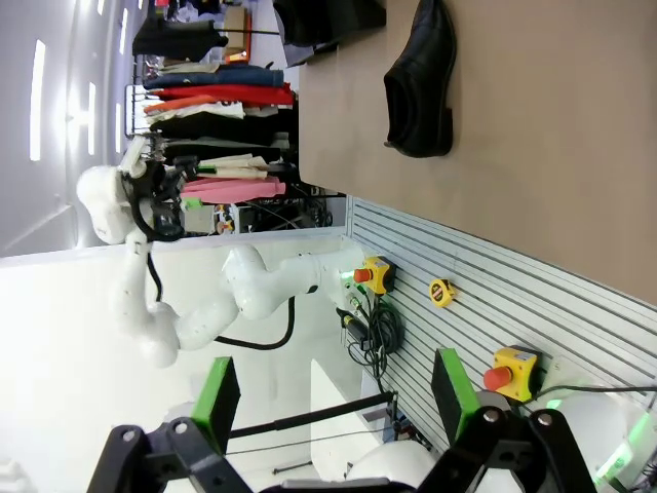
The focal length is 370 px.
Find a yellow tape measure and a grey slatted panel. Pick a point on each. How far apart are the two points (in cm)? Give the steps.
Yellow tape measure: at (441, 292), depth: about 78.6 cm
Grey slatted panel: at (574, 329), depth: about 49.7 cm
Gap across the image: about 15.0 cm
Depth gap = 78.6 - 49.7 = 28.9 cm
Straight-line distance = sqrt(gap across the image^2 + depth gap^2) = sqrt(15.0^2 + 28.9^2) = 32.6 cm
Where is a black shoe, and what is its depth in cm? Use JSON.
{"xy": [420, 82], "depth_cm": 47.8}
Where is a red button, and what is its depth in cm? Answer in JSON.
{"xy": [514, 370], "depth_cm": 55.2}
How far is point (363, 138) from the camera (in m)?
0.782
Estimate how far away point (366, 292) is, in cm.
107.2
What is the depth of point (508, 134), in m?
0.436
